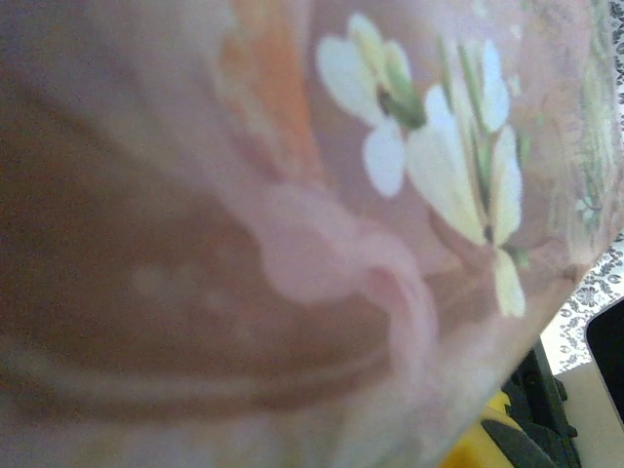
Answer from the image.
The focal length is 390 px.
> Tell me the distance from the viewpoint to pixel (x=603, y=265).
52.5 centimetres
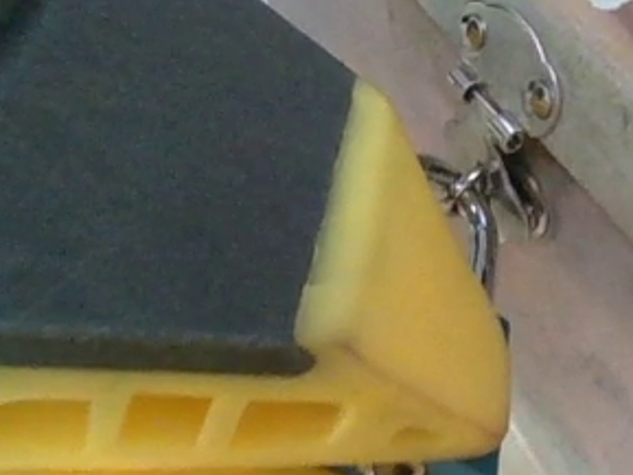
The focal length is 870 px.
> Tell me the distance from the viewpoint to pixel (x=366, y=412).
8.1 centimetres
